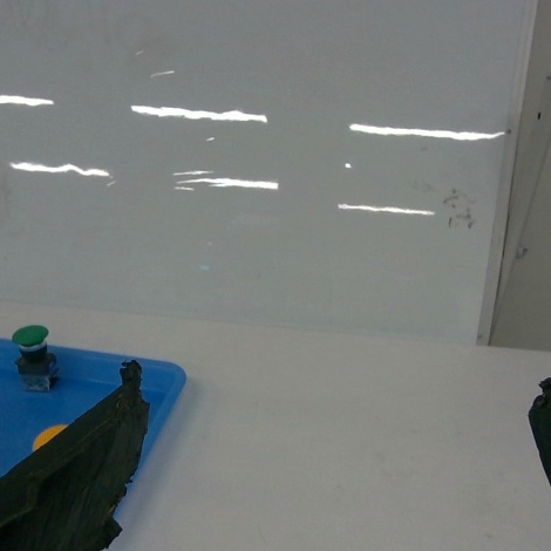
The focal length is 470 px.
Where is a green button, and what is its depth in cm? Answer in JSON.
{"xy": [32, 334], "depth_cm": 53.8}
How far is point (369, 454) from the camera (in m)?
0.520
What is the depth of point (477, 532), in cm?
44.2
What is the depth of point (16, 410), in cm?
53.3
